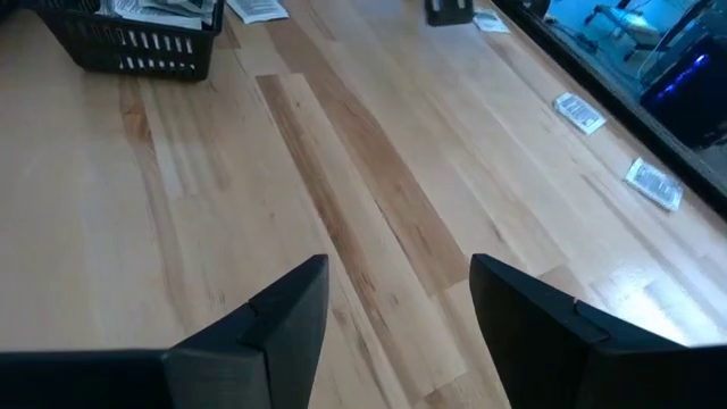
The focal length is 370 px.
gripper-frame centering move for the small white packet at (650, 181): right 28.5 cm, then down 5.8 cm
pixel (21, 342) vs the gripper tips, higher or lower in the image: lower
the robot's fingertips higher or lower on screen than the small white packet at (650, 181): lower
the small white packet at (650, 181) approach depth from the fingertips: 27.7 cm
